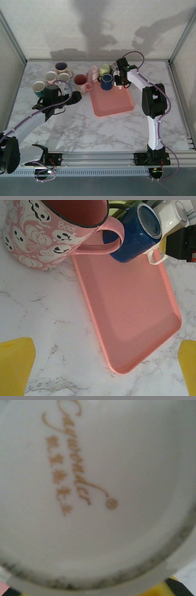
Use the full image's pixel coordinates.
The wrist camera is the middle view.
**Question:** how far to the ghost-printed pink mug @ (37, 237) from gripper tips in each direction
**Answer:** left 7.0 cm, up 4.7 cm, forward 9.6 cm

